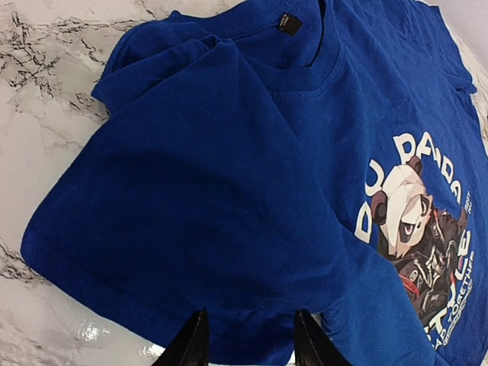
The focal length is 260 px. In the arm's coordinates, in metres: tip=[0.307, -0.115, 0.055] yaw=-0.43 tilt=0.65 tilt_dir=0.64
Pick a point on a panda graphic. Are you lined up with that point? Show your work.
Panda graphic: at (421, 235)
Going straight down, the gripper lands at: (230, 300)
Error right in the picture ≈ 0.179 m
Error up in the picture ≈ 0.019 m
Picture right, in the arm's axes = (cos(yaw), sin(yaw)) = (cos(-0.43), sin(-0.43)) = (0.909, -0.417)
Picture up, in the arm's axes = (-sin(yaw), cos(yaw)) = (0.417, 0.909)
Move = error right × picture right + error up × picture up = 0.179 × (0.909, -0.417) + 0.019 × (0.417, 0.909) = (0.171, -0.057) m
Goal = tip + move = (0.307, -0.115) + (0.171, -0.057) = (0.478, -0.172) m
Distance to move = √(0.171² + (-0.057)²) = 0.180 m
Lined up (within 0.02 m)? 0.180 ≥ 0.02, so no
